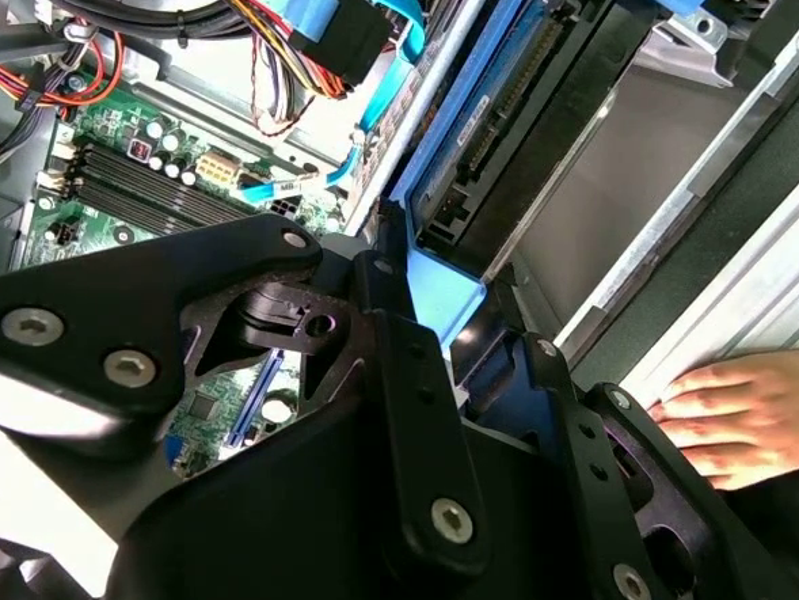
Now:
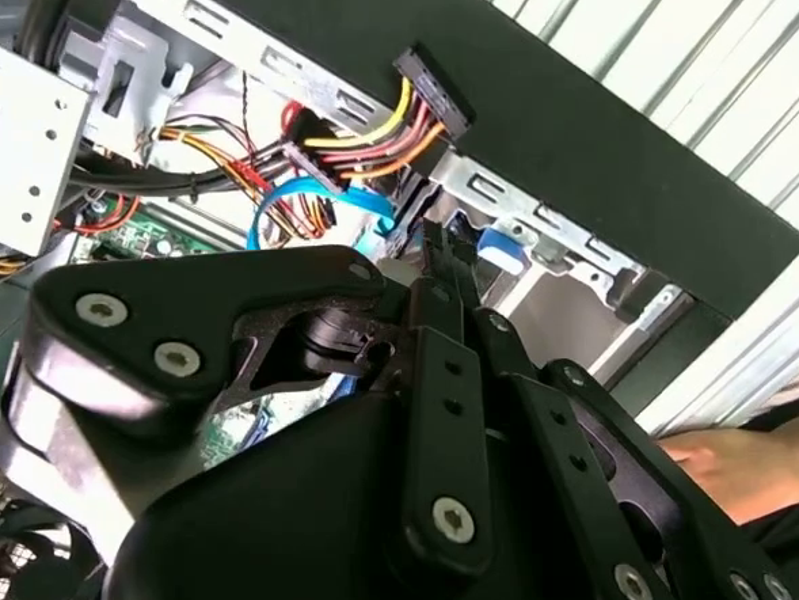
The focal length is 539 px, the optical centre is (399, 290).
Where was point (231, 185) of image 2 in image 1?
[229, 25]
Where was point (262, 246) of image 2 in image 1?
[267, 131]
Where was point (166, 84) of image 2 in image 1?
out of view
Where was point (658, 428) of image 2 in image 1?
[721, 351]
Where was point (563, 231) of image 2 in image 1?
out of view
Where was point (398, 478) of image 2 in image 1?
on the gripper
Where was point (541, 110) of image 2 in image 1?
out of view
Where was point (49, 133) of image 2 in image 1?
out of view
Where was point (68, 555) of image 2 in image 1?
hidden
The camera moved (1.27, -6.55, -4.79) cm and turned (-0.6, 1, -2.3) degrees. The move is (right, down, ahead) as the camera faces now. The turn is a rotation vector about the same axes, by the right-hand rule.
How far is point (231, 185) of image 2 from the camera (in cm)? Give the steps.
Same point in image 1: (229, 25)
Lens distortion: small
Without the rotation = (229, 25) rotated by (0.6, -1, 2.3) degrees = (229, 10)
Parallax in y = 10 - 185 = -175 px
Pixels from centre = 10 - 290 = -280 px
Depth = (focal length * move down - pixels from centre * move ahead) / parallax = (539 * (-6.55) - (-280) * (-4.79)) / (-175) = (-3530.45 - 1341.2) / (-175) = -4871.65 / (-175) = 27.8 cm
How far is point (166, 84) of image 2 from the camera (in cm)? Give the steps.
Same point in image 1: out of view, so can't triangulate
Estimated depth ≈ 25.0 cm
